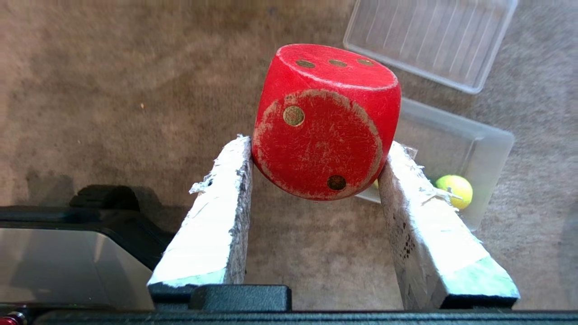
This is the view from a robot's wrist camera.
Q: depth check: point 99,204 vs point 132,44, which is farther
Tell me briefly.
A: Point 132,44 is farther.
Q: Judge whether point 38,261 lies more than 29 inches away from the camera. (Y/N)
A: N
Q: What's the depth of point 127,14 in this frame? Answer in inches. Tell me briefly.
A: It's 20.9 inches away.
